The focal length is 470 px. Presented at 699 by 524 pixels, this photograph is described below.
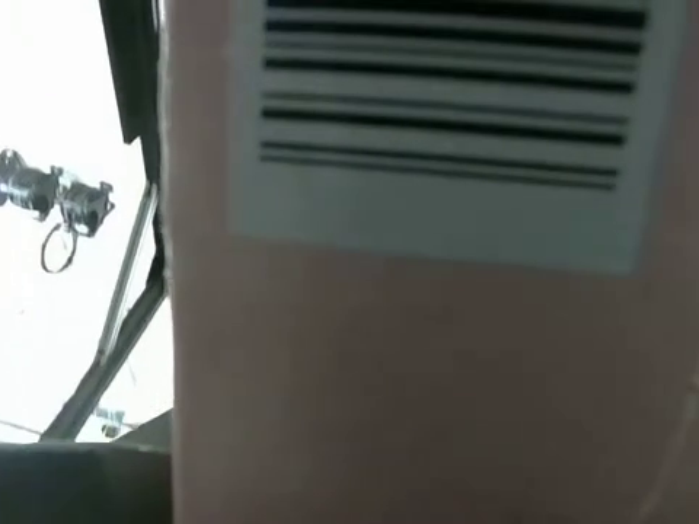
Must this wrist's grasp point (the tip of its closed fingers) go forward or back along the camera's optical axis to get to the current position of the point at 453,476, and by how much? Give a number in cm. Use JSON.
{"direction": "back", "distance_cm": 6.0}

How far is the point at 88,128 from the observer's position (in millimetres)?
2859

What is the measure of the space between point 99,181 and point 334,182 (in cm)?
338.1

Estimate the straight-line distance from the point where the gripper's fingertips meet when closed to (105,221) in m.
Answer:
3.361

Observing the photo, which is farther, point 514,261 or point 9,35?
point 9,35

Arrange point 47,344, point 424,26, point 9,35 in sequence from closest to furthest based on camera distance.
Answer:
point 424,26
point 9,35
point 47,344

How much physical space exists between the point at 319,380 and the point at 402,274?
0.047 feet

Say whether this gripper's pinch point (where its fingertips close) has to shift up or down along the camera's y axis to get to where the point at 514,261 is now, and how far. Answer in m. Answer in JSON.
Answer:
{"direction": "up", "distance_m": 0.019}

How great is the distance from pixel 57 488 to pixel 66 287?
3702mm

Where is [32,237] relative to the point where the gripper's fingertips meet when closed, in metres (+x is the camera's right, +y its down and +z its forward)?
(-2.064, -0.174, 2.965)

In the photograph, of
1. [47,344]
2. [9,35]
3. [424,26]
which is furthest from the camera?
[47,344]

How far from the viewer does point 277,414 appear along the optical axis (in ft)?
0.165

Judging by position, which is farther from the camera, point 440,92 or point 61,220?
point 61,220

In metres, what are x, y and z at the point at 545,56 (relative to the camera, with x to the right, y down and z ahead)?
(0.019, -0.020, 0.044)

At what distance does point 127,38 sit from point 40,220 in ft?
9.724

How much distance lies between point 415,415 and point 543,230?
0.075 feet

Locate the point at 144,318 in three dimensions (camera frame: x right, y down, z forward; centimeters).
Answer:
(-36.4, 10.0, 84.2)

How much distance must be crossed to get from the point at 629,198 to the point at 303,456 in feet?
0.139

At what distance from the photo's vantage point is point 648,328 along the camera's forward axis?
45 mm

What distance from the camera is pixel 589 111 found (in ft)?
0.145

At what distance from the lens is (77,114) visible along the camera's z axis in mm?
2823

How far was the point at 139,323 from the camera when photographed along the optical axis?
82.9 cm

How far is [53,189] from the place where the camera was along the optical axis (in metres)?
2.901

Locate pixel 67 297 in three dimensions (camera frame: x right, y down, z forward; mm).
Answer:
(-1923, 244, 3237)

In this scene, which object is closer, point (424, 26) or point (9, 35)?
point (424, 26)

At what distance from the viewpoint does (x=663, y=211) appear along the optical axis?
4.4 cm

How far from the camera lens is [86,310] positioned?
3.281 metres
